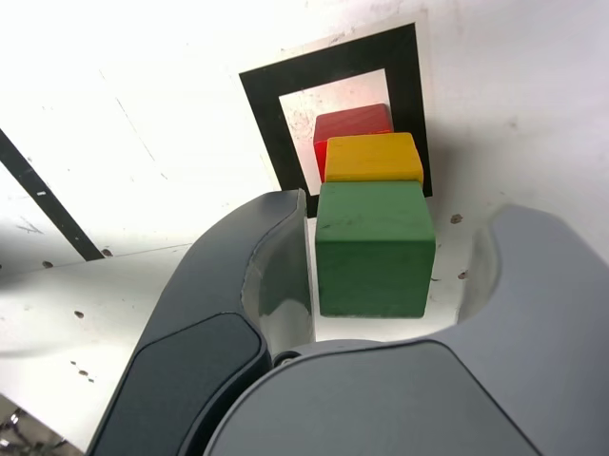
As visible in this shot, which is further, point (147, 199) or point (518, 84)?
point (147, 199)

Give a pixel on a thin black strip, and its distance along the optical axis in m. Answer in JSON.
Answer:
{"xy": [48, 199], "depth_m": 0.280}

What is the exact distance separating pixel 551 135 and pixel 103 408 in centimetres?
57.7

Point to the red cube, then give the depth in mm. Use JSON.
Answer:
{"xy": [352, 123], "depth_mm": 199}

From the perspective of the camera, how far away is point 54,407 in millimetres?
504

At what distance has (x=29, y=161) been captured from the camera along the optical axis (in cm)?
26.1

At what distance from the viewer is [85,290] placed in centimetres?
34.3

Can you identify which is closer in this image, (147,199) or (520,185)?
(520,185)

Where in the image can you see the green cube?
(374, 249)

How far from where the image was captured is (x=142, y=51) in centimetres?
20.8

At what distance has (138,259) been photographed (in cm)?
31.1

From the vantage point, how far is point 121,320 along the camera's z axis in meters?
0.366

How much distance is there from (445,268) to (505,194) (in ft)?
0.238

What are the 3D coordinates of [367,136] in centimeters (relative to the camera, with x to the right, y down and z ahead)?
(3.2, -4.5, 18.0)

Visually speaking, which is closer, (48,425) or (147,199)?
(147,199)

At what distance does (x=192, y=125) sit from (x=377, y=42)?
120mm

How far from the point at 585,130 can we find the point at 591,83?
2.8 centimetres

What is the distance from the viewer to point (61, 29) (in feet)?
0.674

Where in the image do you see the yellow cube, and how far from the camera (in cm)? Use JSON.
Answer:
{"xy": [373, 159], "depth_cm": 16.1}

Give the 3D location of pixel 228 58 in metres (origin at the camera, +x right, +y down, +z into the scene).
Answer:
(-0.041, -0.095, 0.206)

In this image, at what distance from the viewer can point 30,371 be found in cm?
45.0
